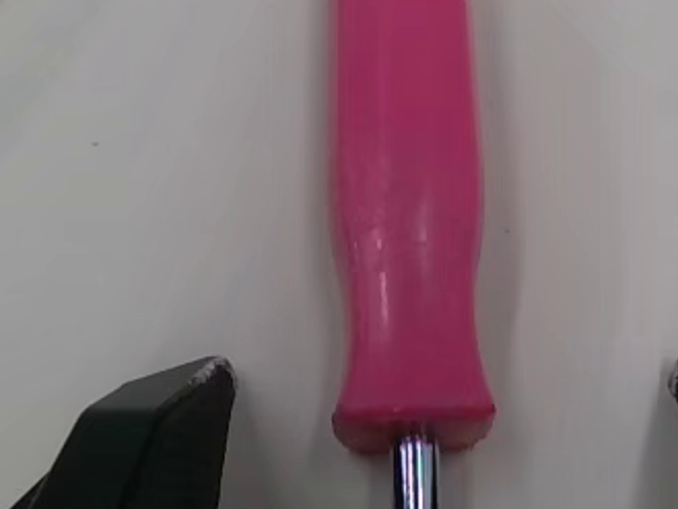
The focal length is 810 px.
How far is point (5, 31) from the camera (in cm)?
12.2
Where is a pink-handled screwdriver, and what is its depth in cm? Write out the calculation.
Position in the image: (404, 165)
Opposite edges: (348, 329), (474, 328)
Apparent size = √((474 - 348)² + (329 - 328)²) = 126 px
True size ≈ 1.4 cm
Depth = focal length × true size / apparent size = 810 × 1.4 / 126 = 9.0 cm
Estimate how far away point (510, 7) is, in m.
0.124
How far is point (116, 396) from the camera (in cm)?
8.4
